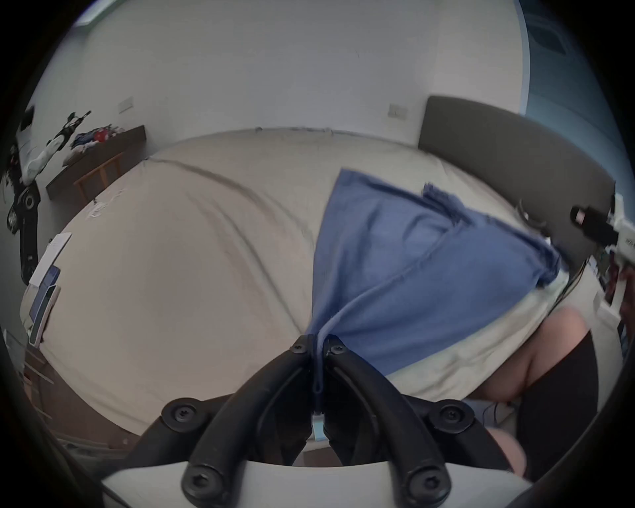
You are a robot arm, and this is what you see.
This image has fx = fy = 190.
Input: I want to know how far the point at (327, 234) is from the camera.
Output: That's 10.4 in.
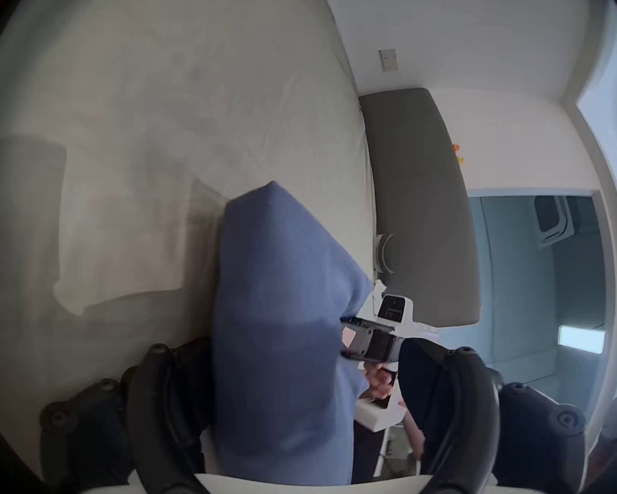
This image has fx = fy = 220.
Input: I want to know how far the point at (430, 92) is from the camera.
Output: That's 43.0 in.
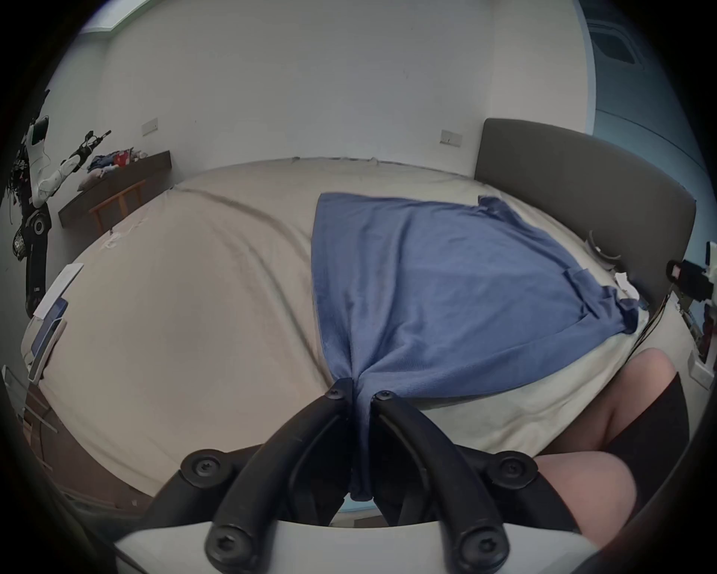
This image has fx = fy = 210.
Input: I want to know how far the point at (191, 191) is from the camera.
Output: That's 23.8 in.
